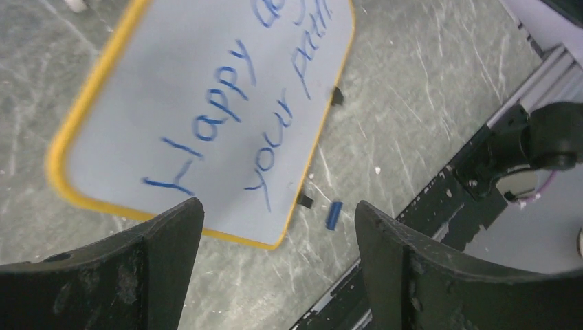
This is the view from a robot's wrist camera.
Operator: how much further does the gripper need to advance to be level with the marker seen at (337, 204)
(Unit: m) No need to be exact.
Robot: 0.15 metres
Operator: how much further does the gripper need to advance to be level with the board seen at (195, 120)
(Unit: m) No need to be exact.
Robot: 0.08 metres
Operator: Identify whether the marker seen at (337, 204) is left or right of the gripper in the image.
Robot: right
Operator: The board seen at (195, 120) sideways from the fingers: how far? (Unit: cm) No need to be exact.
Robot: 6 centimetres to the left
